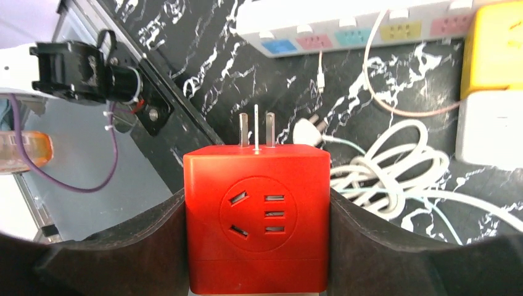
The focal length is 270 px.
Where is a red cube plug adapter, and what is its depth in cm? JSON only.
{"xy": [256, 186], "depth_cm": 10.4}
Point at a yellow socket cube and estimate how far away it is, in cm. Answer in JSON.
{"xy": [493, 55], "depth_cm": 19.5}
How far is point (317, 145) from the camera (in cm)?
32.9
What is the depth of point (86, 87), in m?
0.364
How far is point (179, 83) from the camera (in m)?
0.438
